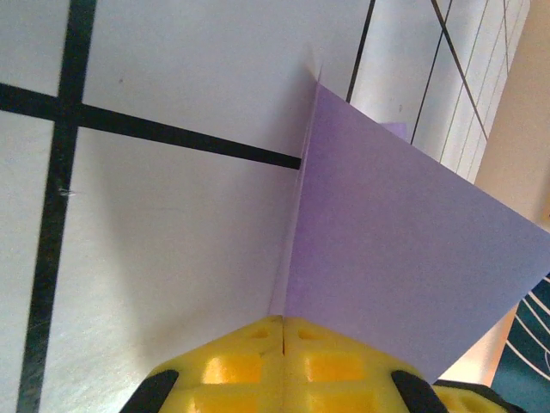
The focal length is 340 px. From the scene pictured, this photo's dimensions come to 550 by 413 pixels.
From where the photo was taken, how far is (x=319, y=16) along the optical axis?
0.105 metres

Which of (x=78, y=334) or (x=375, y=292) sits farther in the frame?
(x=375, y=292)

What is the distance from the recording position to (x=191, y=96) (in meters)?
0.076

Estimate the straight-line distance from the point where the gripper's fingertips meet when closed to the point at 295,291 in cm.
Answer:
2.8

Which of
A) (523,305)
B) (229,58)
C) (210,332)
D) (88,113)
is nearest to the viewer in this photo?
(88,113)

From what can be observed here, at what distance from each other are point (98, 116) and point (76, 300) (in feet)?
0.120

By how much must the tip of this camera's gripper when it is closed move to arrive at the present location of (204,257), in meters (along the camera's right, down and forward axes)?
(-0.020, -0.021, 0.001)

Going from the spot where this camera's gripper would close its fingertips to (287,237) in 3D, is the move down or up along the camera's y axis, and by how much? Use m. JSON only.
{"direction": "up", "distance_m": 0.024}

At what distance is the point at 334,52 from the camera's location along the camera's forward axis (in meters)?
0.117

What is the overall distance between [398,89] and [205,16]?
0.128 m

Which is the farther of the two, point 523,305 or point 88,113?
point 523,305

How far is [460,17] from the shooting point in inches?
8.99

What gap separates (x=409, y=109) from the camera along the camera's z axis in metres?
0.196

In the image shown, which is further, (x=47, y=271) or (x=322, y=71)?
(x=322, y=71)

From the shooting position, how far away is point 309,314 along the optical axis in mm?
121

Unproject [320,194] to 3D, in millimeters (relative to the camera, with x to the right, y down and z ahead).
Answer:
(16, -5, 120)

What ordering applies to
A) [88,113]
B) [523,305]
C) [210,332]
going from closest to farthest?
1. [88,113]
2. [210,332]
3. [523,305]

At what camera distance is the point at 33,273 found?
60 millimetres

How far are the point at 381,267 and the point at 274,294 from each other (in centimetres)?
4.0

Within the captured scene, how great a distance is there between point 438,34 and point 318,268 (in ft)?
0.560

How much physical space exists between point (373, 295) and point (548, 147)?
59.5cm

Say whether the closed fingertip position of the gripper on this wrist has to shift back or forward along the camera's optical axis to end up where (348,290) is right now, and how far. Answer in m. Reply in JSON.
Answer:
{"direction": "forward", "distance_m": 0.026}

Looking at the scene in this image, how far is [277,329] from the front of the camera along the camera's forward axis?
0.267 ft

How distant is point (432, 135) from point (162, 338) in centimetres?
23.8

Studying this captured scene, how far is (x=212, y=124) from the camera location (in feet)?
0.274

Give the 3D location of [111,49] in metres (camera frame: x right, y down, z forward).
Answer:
(-0.029, -0.028, 0.060)

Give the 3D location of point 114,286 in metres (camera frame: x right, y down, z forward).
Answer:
(-0.035, 0.017, 0.074)
